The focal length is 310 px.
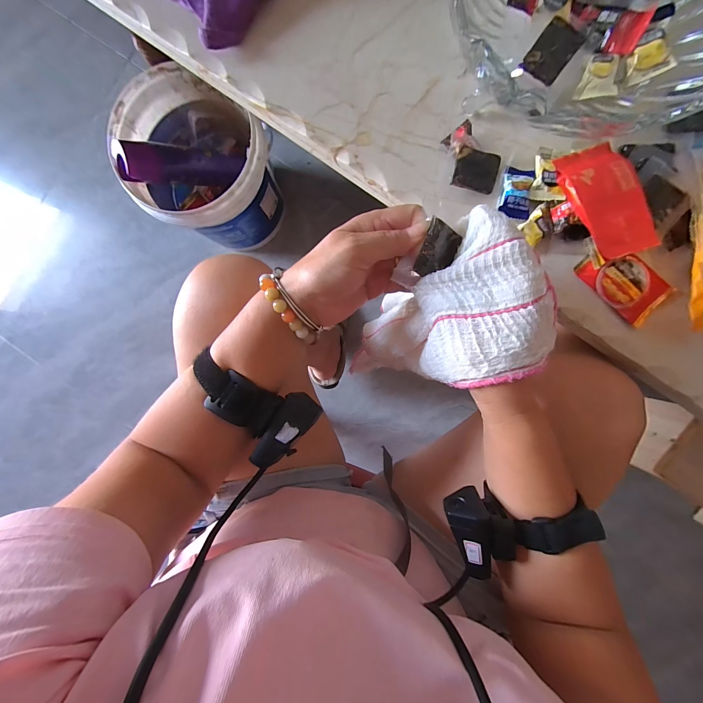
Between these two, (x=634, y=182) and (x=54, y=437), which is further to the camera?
(x=54, y=437)

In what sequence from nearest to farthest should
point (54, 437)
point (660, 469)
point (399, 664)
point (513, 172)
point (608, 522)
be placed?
1. point (399, 664)
2. point (513, 172)
3. point (660, 469)
4. point (608, 522)
5. point (54, 437)

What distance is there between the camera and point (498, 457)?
0.244 m

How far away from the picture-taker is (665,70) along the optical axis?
0.785 feet

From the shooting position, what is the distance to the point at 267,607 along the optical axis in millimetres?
143

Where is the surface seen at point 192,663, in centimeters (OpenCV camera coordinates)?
(-6.4, 12.5, 12.3)

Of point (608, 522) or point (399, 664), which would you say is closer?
point (399, 664)

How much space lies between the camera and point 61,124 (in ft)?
2.452

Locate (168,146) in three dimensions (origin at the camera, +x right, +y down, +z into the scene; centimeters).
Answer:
(-31.7, -35.4, 53.1)

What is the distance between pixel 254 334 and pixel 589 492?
0.316m

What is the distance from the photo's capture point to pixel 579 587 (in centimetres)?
22.6

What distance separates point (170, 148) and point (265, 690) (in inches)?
27.58

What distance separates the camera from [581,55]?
25.6 cm

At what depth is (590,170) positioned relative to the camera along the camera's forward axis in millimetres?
265

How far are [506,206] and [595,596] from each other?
12.67 inches

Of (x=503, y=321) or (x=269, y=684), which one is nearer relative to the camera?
(x=269, y=684)

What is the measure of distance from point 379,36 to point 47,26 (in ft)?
3.247

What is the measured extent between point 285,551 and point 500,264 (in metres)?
0.231

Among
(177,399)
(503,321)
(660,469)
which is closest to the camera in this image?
(503,321)

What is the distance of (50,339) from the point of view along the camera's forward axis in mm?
808

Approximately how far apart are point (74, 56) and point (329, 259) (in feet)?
3.424

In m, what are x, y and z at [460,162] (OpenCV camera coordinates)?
(0.101, -0.174, 0.282)

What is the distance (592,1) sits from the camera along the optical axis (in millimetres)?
252
